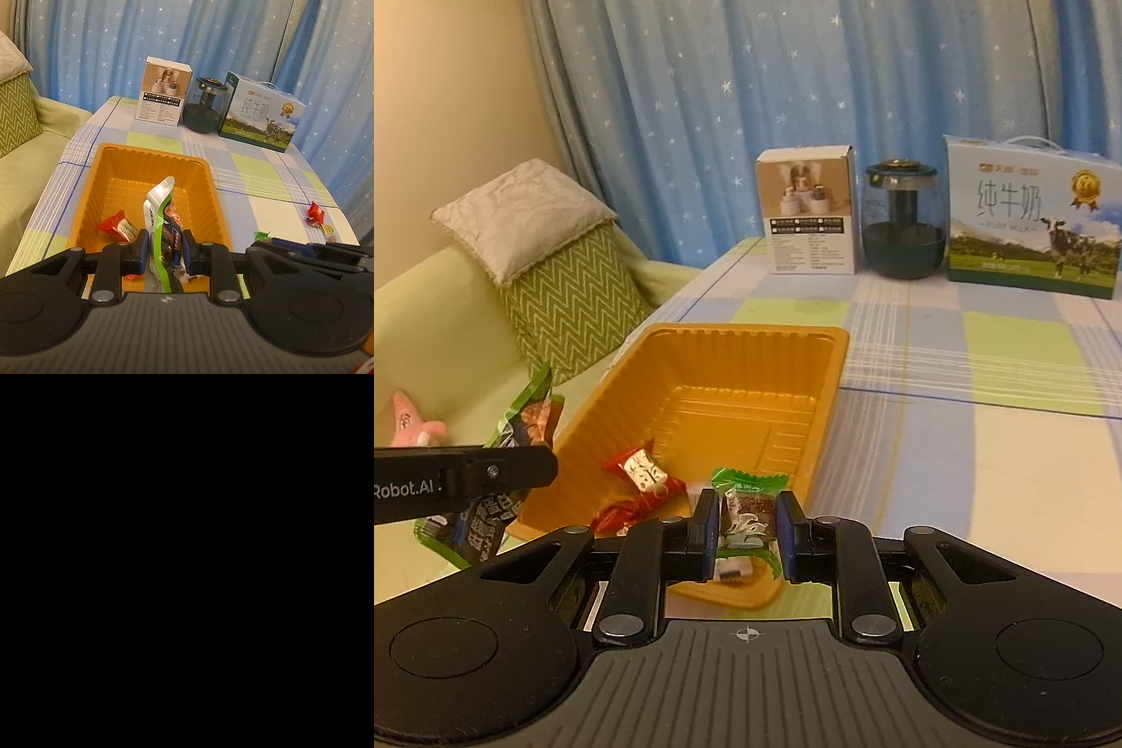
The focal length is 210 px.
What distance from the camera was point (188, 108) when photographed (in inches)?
25.03

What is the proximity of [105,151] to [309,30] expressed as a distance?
899 mm

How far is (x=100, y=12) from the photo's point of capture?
0.713 meters

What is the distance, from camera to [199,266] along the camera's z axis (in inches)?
3.91

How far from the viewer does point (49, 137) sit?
948mm

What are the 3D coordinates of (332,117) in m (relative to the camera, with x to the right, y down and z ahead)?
(0.682, -0.309, 0.792)

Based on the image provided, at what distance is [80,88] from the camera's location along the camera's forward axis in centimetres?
101.5

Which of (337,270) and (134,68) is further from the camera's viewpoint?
(134,68)

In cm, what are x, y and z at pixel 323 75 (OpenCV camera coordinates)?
(60.4, -47.2, 69.8)

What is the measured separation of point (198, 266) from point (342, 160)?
1.124m

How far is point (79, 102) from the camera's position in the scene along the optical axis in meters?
1.068

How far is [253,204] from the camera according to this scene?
1.575 ft

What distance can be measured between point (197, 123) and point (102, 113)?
11.64 inches

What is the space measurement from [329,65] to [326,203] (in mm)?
598

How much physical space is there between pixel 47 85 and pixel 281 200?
136.7 centimetres

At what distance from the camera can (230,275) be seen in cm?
7.5

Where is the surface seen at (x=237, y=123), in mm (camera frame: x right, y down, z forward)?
(164, -203, 666)

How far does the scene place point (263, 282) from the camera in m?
0.070

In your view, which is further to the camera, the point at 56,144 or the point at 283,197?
the point at 56,144

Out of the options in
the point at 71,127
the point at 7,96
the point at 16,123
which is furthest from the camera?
the point at 71,127

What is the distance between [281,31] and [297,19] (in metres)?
0.101

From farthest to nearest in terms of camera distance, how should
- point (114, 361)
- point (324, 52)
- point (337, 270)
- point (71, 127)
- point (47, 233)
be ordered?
point (71, 127) > point (324, 52) > point (47, 233) > point (337, 270) > point (114, 361)

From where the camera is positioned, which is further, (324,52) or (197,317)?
(324,52)
